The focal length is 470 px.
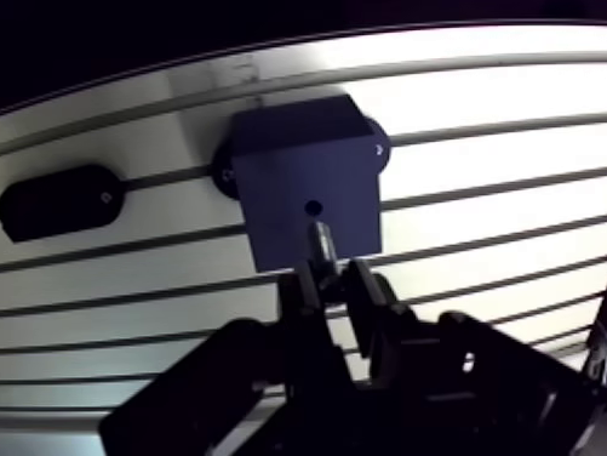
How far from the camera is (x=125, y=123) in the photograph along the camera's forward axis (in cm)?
28.0

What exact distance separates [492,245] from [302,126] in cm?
21.1

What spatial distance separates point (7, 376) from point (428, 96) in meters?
0.480

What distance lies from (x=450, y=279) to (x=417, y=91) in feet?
0.553

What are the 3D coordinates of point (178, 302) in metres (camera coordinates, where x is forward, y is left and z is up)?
(0.366, 0.101, -0.061)

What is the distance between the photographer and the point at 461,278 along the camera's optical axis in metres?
0.382

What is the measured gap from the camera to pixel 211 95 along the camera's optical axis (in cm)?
28.3

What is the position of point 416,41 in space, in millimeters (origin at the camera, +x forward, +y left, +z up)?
(271, -73, 116)

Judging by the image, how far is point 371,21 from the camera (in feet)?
0.873

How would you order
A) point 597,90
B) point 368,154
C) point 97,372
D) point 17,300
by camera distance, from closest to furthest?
point 368,154 < point 597,90 < point 17,300 < point 97,372

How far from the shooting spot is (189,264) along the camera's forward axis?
0.347m

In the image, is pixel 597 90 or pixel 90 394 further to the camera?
pixel 90 394

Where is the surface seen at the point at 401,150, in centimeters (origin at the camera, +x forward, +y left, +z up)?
(31.2, -6.8, 5.2)

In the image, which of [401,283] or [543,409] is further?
[401,283]

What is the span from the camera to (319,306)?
142mm

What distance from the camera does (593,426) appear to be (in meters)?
0.099

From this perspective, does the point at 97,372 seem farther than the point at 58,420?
No

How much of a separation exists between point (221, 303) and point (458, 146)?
0.221 meters

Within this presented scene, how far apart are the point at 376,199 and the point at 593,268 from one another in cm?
29.9

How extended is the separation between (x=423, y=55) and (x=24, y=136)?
27.6 centimetres

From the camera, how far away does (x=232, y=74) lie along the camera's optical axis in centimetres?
27.1

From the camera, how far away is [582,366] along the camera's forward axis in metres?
0.464

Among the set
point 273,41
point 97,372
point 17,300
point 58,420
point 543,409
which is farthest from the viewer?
point 58,420
